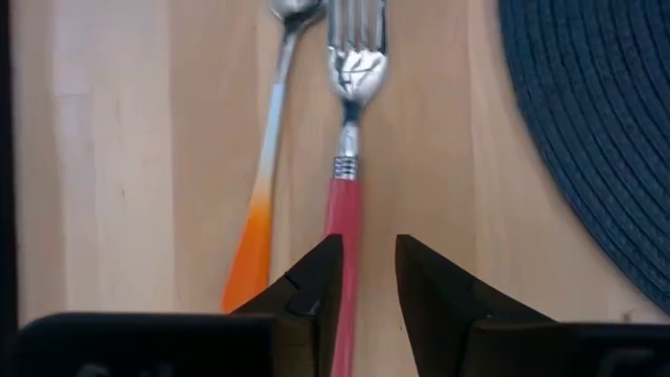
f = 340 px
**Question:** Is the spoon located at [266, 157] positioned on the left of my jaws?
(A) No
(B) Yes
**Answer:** B

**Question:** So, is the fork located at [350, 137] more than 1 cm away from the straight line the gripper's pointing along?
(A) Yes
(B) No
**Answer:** A

